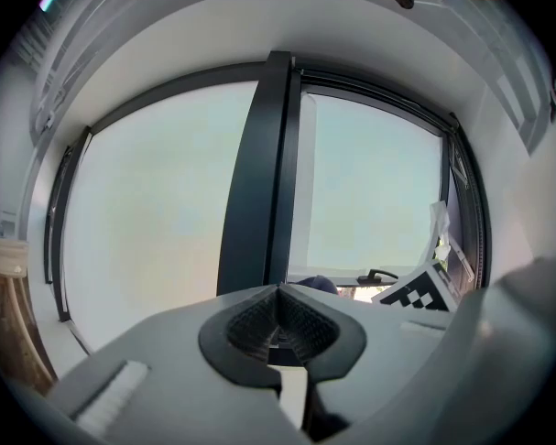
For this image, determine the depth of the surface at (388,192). 47 cm
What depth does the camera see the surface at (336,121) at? 43 cm
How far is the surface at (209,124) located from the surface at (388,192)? 74 cm
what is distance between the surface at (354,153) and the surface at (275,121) 37 cm
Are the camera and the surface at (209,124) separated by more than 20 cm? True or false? true
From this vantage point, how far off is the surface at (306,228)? 51 cm
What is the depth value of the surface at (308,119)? 43 cm
